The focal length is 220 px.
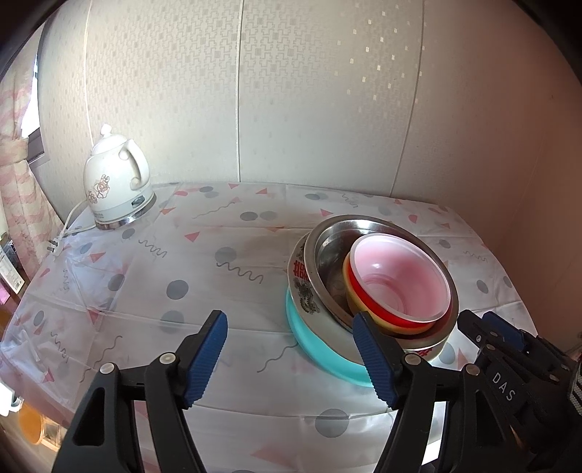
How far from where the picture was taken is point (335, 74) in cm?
33.8

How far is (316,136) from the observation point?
0.435m

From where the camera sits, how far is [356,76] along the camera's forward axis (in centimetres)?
34.1

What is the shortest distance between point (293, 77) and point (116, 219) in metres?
0.442

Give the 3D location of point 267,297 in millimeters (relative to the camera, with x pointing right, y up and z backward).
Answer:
(-26, -51, -260)

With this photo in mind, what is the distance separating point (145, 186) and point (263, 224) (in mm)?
258

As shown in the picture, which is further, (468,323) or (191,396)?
(468,323)

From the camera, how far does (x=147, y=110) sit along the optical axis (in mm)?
338

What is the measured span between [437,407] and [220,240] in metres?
0.364

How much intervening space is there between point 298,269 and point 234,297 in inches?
3.54

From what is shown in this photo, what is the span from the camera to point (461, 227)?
422 millimetres

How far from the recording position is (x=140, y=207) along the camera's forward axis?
364 mm

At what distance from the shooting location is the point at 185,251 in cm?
30.5

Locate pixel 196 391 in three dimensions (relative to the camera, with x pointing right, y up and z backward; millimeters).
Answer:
(-33, -49, -64)

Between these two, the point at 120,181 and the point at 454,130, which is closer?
the point at 120,181

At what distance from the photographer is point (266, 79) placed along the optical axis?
1.120ft

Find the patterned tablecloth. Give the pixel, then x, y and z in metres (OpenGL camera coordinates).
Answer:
(153,277), at (-0.186, -0.031, -0.264)

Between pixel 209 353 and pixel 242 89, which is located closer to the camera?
pixel 209 353
